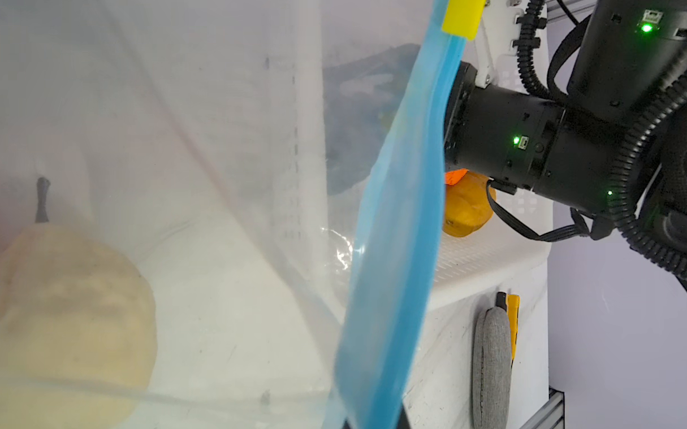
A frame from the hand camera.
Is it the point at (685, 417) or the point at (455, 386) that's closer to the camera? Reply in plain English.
It looks like the point at (455, 386) is nearer.
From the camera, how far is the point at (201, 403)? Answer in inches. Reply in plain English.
Looks like 10.8 inches.
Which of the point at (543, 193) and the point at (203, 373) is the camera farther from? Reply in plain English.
Farther: the point at (203, 373)
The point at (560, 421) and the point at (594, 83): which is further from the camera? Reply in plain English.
The point at (560, 421) is further away.
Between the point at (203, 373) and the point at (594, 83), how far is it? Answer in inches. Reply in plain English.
11.6 inches
